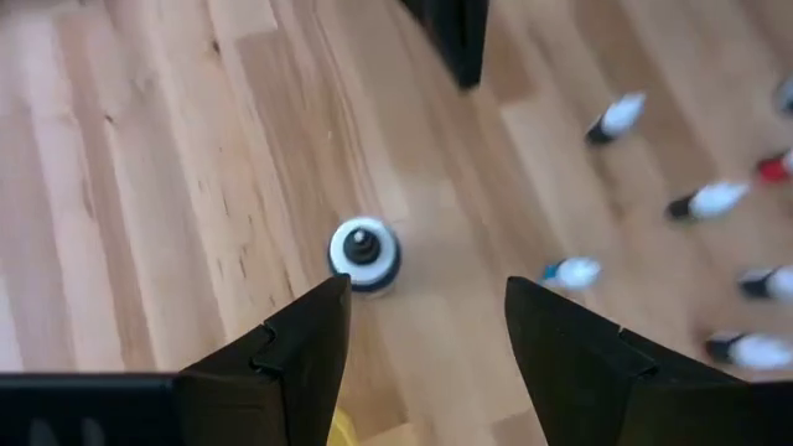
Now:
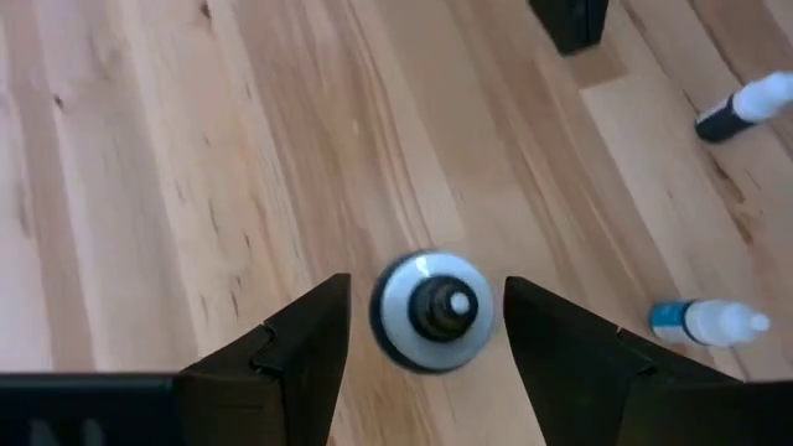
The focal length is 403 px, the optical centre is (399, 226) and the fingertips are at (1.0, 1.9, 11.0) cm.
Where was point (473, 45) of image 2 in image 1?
[419, 72]
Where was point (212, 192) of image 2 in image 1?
[224, 185]
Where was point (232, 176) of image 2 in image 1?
[238, 173]
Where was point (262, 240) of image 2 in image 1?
[261, 220]
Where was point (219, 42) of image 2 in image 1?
[227, 72]
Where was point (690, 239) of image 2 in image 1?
[574, 217]
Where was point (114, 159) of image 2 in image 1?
[151, 161]
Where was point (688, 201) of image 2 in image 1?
[576, 189]
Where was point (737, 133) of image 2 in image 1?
[616, 137]
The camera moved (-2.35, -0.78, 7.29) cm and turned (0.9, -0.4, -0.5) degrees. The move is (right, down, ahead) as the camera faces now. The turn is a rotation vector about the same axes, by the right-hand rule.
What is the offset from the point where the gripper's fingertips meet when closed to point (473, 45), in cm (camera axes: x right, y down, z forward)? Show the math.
Same point in image 1: (419, 72)
Lens distortion: small
With the camera's turn undone = (419, 72) rotated by (-0.9, 0.4, 0.5) degrees = (423, 79)
Parallax in x = 423 − 473 = -50 px
Pixels from centre = 423 − 399 = 24 px
Depth = (focal length × move right − pixels from centre × move ahead) ÷ parallax = (403 × (-2.35) − 24 × 7.29) ÷ (-50) = (-947.05 − 174.96) ÷ (-50) = -1122.01 ÷ (-50) = 22.4 cm
Right of the camera ≈ 4.2 cm
Down from the camera ≈ -10.2 cm
Offset = (right, down, depth) − fingertips = (4.2, -10.2, 22.4) − (1.0, 1.9, 11.0) = (3.2, -12.1, 11.4) cm
Between the fingers? no
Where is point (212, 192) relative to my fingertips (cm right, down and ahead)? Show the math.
Same point in image 1: (224, 185)
Lens distortion: small
With the camera's turn undone = (224, 185) rotated by (-0.9, 0.4, 0.5) degrees = (228, 190)
Parallax in x = 228 − 212 = 16 px
Pixels from centre = 228 − 399 = -171 px
Depth = (focal length × move right − pixels from centre × move ahead) ÷ parallax = (403 × (-2.35) − (-171) × 7.29) ÷ 16 = (-947.05 − (-1246.59)) ÷ 16 = 299.54 ÷ 16 = 18.7 cm
Right of the camera = (x − centre x) × depth ÷ focal length = (212 − 399) × 18.7 ÷ 403 = -8.7 cm
Down from the camera = (y − centre y) × depth ÷ focal length = (192 − 226) × 18.7 ÷ 403 = -1.6 cm
Offset = (right, down, depth) − fingertips = (-8.7, -1.6, 18.7) − (1.0, 1.9, 11.0) = (-9.7, -3.5, 7.7) cm
Between the fingers? no
